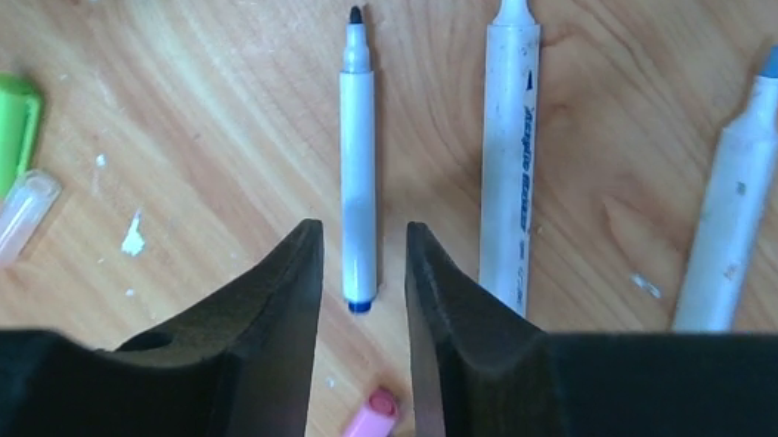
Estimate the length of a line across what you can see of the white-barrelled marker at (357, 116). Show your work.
True size ~ 8.6 cm
Opposite edges: (356, 8), (360, 312)
Apparent size = sqrt((360 - 356)**2 + (312 - 8)**2) = 304 px
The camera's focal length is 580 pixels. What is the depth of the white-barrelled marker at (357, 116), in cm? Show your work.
Depth = focal length * true size / apparent size = 580 * 8.6 / 304 = 16.4 cm
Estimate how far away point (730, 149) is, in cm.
13.5
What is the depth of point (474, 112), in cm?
15.3
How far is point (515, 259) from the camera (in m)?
0.154
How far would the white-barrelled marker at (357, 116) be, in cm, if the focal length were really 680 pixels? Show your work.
Depth = focal length * true size / apparent size = 680 * 8.6 / 304 = 19.2 cm
